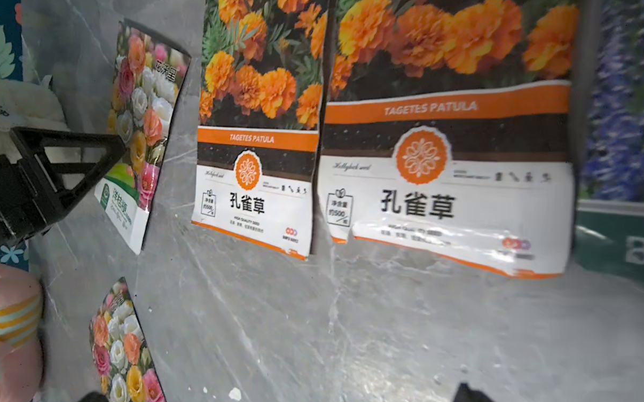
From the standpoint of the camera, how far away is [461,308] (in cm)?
17.0

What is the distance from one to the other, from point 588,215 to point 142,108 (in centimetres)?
31.1

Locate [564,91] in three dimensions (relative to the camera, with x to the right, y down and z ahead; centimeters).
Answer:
(8.7, -3.7, 14.8)

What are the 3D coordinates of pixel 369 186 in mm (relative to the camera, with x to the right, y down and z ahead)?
(23, -7, 191)

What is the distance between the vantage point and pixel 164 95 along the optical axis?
28.4 cm

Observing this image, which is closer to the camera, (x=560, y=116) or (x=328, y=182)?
(x=560, y=116)

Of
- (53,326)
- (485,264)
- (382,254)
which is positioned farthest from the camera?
(53,326)

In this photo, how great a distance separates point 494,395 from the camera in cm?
16.4

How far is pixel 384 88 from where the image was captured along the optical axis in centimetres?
18.6

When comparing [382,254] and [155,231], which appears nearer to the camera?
[382,254]

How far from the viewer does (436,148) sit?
173mm

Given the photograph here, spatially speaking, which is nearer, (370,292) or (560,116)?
(560,116)

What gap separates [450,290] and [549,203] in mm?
50

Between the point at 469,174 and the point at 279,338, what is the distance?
0.142 m

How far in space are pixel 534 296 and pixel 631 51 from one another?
86 millimetres

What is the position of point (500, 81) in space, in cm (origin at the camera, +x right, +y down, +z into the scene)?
(7.0, -4.5, 15.9)

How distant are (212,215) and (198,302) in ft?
0.222

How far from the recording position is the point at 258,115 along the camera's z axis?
9.18 inches

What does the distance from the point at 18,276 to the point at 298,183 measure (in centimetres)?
48.2

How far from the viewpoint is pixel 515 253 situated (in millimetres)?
158

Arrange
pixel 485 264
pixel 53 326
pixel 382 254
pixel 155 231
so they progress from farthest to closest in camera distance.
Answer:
pixel 53 326, pixel 155 231, pixel 382 254, pixel 485 264

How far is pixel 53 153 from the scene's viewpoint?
246mm

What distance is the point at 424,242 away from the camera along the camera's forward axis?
178 millimetres
